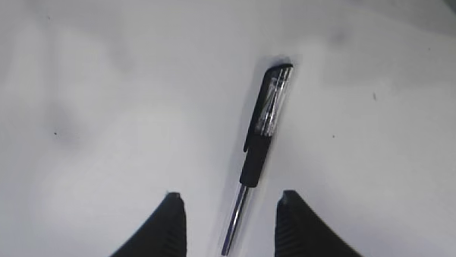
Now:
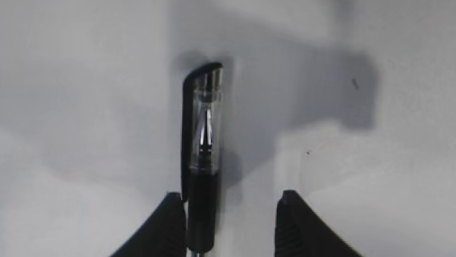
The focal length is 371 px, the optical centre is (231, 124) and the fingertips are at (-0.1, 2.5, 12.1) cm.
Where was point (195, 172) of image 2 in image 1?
[258, 130]
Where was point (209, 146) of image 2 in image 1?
[271, 115]
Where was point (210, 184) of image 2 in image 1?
[266, 141]
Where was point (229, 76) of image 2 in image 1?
[295, 74]
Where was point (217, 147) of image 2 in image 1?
[276, 119]
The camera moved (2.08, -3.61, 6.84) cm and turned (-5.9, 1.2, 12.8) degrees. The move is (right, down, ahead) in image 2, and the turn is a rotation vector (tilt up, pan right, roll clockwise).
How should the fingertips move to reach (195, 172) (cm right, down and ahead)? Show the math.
Same point in image 1: (258, 130)
Lens distortion: small
With the camera's turn undone = (258, 130) rotated by (5.9, -1.2, -12.8) degrees = (247, 87)
Shift in y = 87 - 172 = -85 px
Pixels from centre = 87 - 124 = -37 px
Depth = (focal length * move down - pixels from centre * move ahead) / shift = (371 * (-3.61) - (-37) * 6.84) / (-85) = (-1339.31 - (-253.08)) / (-85) = -1086.23 / (-85) = 12.8 cm
Right of the camera = (x - centre x) * depth / focal length = (195 - 231) * 12.8 / 371 = -1.2 cm
Down from the camera = (y - centre y) * depth / focal length = (172 - 124) * 12.8 / 371 = 1.7 cm
From the fingertips = (right, down, depth) - fingertips = (-1.2, 1.7, 12.8) - (-0.1, 2.5, 12.1) = (-1.1, -0.8, 0.7) cm
If I closed now, would that point be between the fingertips? maybe
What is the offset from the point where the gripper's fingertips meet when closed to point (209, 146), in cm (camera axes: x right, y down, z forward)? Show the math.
Same point in image 1: (271, 115)
Lens distortion: small
With the camera's turn undone = (271, 115) rotated by (5.9, -1.2, -12.8) degrees = (256, 69)
Shift in y = 69 - 146 = -77 px
Pixels from centre = 69 - 124 = -55 px
Depth = (focal length * move down - pixels from centre * move ahead) / shift = (371 * (-3.61) - (-55) * 6.84) / (-77) = (-1339.31 - (-376.2)) / (-77) = -963.11 / (-77) = 12.5 cm
Right of the camera = (x - centre x) * depth / focal length = (209 - 231) * 12.5 / 371 = -0.7 cm
Down from the camera = (y - centre y) * depth / focal length = (146 - 124) * 12.5 / 371 = 0.7 cm
From the fingertips = (right, down, depth) - fingertips = (-0.7, 0.7, 12.5) - (-0.1, 2.5, 12.1) = (-0.6, -1.8, 0.4) cm
If I closed now, would that point be between the fingertips? maybe
